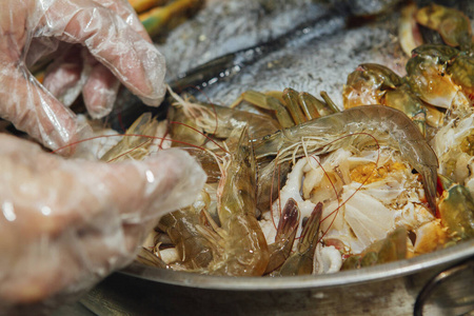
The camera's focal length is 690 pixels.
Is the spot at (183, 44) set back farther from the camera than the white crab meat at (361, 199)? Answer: Yes
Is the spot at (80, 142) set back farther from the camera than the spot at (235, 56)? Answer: No
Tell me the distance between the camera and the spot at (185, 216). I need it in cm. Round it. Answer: 40
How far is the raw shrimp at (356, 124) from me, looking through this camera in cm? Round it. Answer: 42
